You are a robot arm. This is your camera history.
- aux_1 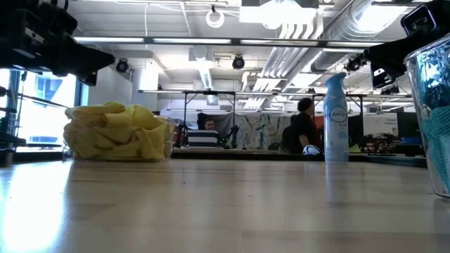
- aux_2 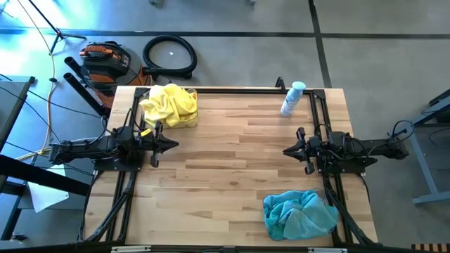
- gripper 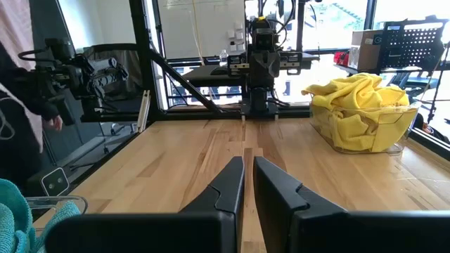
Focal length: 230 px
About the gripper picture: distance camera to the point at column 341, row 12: 328.4 cm
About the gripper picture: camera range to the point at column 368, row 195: 36.7 cm
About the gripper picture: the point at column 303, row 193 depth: 6.9 cm
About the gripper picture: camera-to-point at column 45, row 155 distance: 219.6 cm
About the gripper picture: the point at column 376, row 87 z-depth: 53.1 cm
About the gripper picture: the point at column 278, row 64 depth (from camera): 54.8 cm
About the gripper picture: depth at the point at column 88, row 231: 3.5 cm
